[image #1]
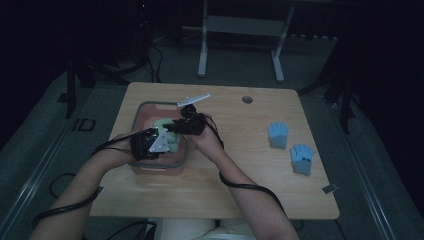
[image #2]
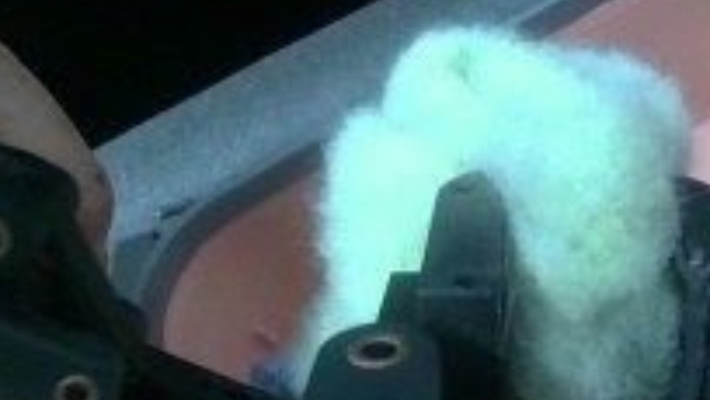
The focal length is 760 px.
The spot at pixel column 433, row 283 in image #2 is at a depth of 7.1 cm.
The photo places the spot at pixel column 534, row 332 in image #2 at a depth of 8.3 cm.
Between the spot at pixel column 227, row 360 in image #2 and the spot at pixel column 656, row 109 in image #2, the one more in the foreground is the spot at pixel column 656, row 109 in image #2.
